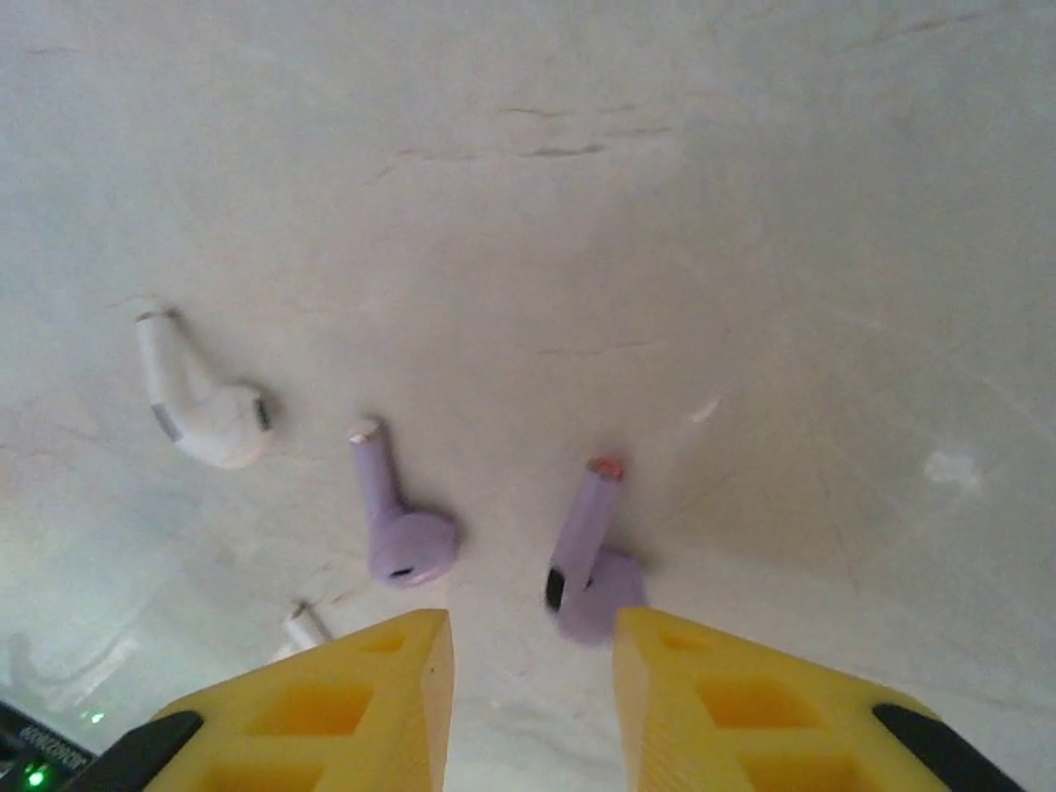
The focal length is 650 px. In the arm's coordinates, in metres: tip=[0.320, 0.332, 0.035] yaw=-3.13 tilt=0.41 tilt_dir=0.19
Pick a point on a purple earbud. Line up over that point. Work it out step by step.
Purple earbud: pixel (596, 581)
Spot straight below the gripper: (553, 597)
Gap right in the picture ~ 0.006 m
Gap up in the picture ~ 0.002 m
Picture right, in the arm's axes = (cos(yaw), sin(yaw)) = (cos(-3.13), sin(-3.13)) = (-1.000, -0.012)
Picture up, in the arm's axes = (-sin(yaw), cos(yaw)) = (0.012, -1.000)
Move = gap right * picture right + gap up * picture up = 0.006 * (-1.000, -0.012) + 0.002 * (0.012, -1.000) = (-0.006, -0.002) m
Target = tip + move = (0.320, 0.332) + (-0.006, -0.002) = (0.314, 0.330) m
Distance to move = sqrt((-0.006)**2 + (-0.002)**2) = 0.006 m
Lined up before the move (within 0.02 m)? 0.006 < 0.02, so yes
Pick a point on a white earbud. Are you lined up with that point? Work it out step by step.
White earbud: pixel (221, 428)
Spot straight below the gripper: (553, 597)
Gap right in the picture ~ -0.065 m
Gap up in the picture ~ 0.014 m
Picture right, in the arm's axes = (cos(yaw), sin(yaw)) = (cos(-3.13), sin(-3.13)) = (-1.000, -0.012)
Picture up, in the arm's axes = (-sin(yaw), cos(yaw)) = (0.012, -1.000)
Move = gap right * picture right + gap up * picture up = -0.065 * (-1.000, -0.012) + 0.014 * (0.012, -1.000) = (0.065, -0.013) m
Target = tip + move = (0.320, 0.332) + (0.065, -0.013) = (0.385, 0.319) m
Distance to move = sqrt(0.065**2 + (-0.013)**2) = 0.066 m
Lined up (within 0.02 m)? 0.066 >= 0.02, so no
